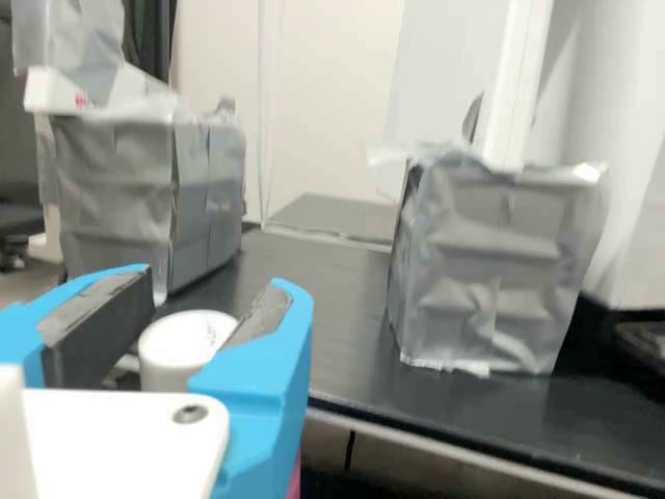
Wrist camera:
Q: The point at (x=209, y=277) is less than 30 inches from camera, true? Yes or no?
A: Yes.
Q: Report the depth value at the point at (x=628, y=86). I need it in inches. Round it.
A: The depth is 10 inches.
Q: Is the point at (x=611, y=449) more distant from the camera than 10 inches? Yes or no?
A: No.
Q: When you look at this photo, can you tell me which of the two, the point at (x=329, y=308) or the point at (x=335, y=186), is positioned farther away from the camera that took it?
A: The point at (x=335, y=186).
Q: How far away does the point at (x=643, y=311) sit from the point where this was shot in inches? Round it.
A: 11 inches.
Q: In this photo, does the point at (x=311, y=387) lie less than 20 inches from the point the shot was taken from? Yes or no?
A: Yes.
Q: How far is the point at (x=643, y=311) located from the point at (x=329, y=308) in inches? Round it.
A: Roughly 8 inches in a straight line.
